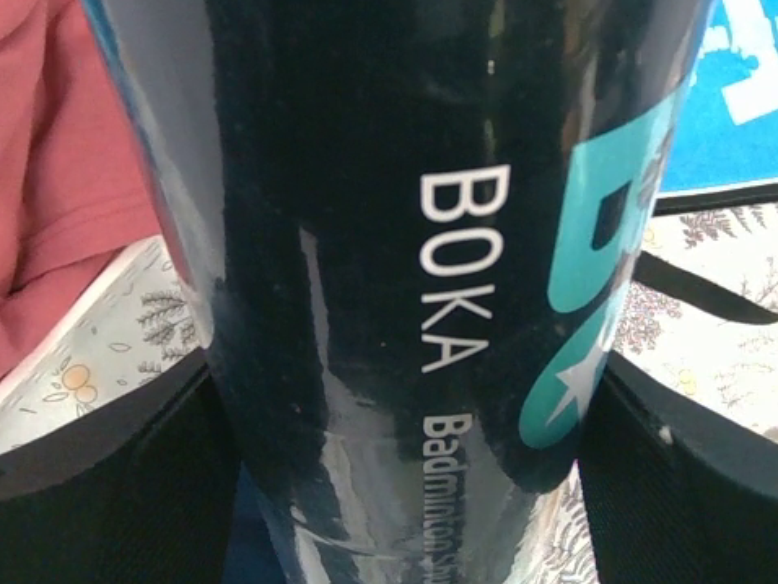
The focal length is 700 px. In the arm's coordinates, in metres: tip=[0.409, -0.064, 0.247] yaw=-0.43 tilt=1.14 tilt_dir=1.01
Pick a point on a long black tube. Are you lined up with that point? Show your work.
Long black tube: pixel (397, 23)
Spot straight below the gripper: (413, 337)
Error right in the picture ≈ -0.027 m
Error up in the picture ≈ 0.009 m
Picture right, in the arm's axes = (cos(yaw), sin(yaw)) = (cos(-0.43), sin(-0.43)) = (0.909, -0.417)
Picture up, in the arm's axes = (-sin(yaw), cos(yaw)) = (0.417, 0.909)
Move = error right × picture right + error up × picture up = -0.027 × (0.909, -0.417) + 0.009 × (0.417, 0.909) = (-0.021, 0.019) m
New position = tip + move = (0.409, -0.064) + (-0.021, 0.019) = (0.388, -0.045) m
Length of the move = √((-0.021)² + 0.019²) = 0.028 m
Lined up (within 0.02 m)? 0.028 ≥ 0.02, so no
